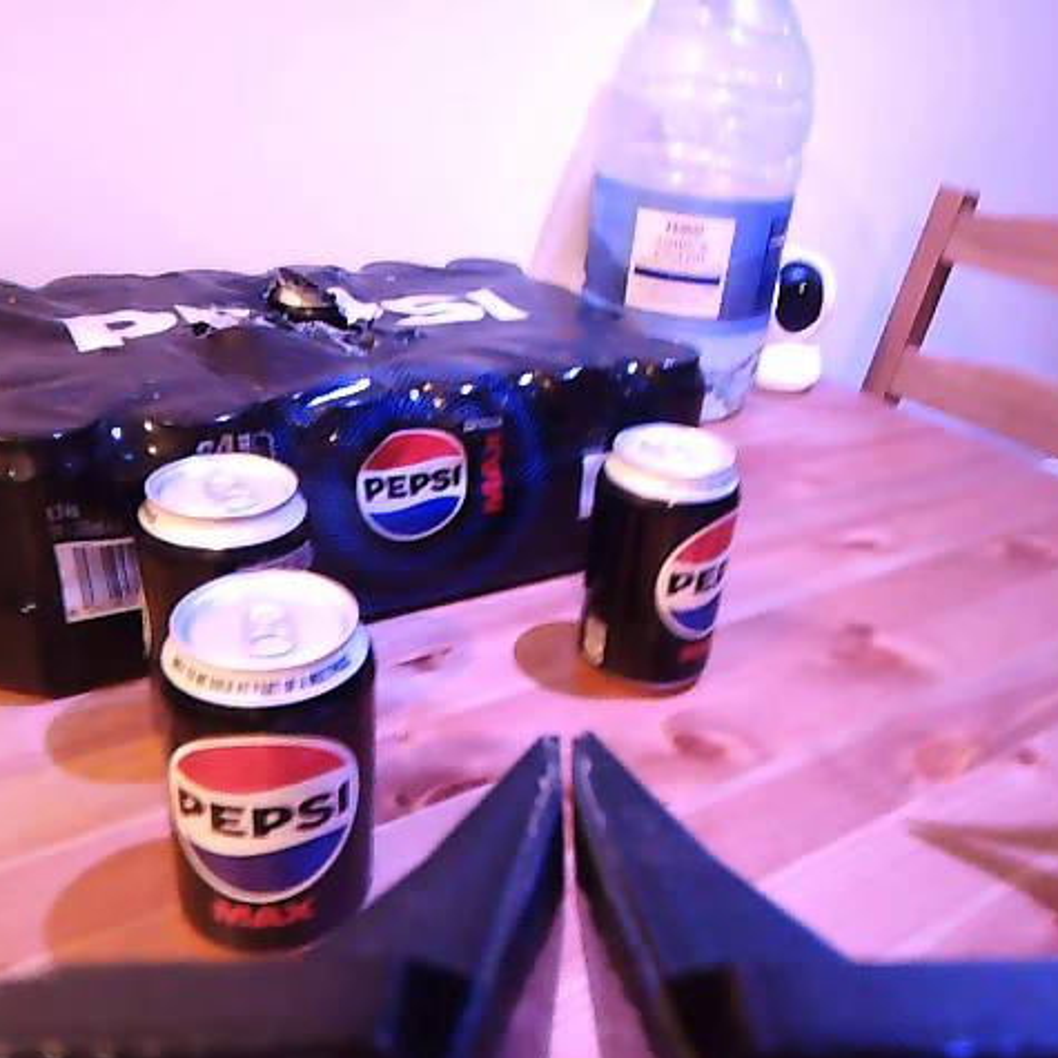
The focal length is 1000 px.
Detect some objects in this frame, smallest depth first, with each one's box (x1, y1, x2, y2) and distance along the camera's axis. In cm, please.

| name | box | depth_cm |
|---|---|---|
| black Pepsi can | [154, 570, 374, 951] | 28.0 |
| black Pepsi can | [136, 452, 314, 662] | 35.5 |
| black Pepsi can | [579, 423, 739, 686] | 42.6 |
| large plastic water bottle | [584, 0, 813, 419] | 69.3 |
| white security camera | [755, 247, 835, 392] | 87.9 |

